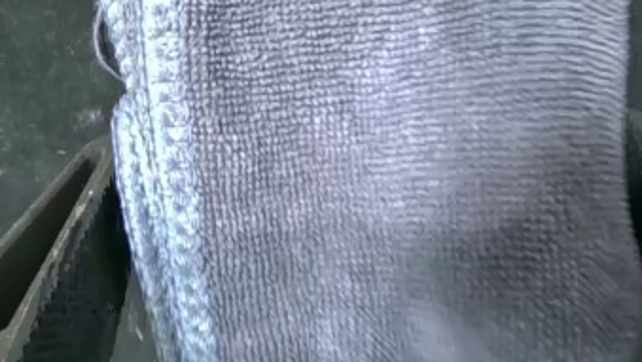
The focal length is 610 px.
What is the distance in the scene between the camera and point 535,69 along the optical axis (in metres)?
0.092

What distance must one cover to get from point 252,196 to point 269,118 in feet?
0.040

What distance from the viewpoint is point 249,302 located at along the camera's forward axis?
0.096m

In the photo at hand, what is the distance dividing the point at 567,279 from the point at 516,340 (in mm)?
12

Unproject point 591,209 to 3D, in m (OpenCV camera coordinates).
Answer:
(0.042, 0.004, 0.095)

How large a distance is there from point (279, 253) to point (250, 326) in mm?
12

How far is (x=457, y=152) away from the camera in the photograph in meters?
0.094

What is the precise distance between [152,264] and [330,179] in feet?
0.102

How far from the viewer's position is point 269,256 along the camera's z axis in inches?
3.77

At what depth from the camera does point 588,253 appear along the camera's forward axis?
0.094 m

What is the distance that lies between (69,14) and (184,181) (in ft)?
0.169

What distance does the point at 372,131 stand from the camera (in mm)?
94

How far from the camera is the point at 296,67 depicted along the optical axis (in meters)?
0.093

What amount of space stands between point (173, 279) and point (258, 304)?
14mm

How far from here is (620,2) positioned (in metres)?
0.094

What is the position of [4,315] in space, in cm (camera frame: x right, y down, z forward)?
(-4.1, 1.7, 8.0)

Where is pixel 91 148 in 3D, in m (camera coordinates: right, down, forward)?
(-0.040, -0.006, 0.108)

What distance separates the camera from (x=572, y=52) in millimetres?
92
